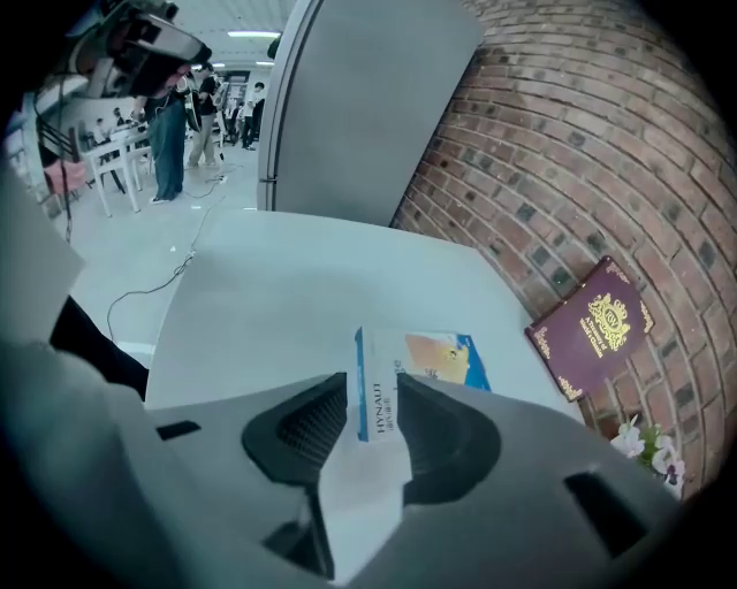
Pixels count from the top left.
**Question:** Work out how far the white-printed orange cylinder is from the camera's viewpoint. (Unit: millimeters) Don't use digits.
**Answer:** white-printed orange cylinder not found

**Question:** Give the pixel coordinates of the box.
**Answer:** 432,358

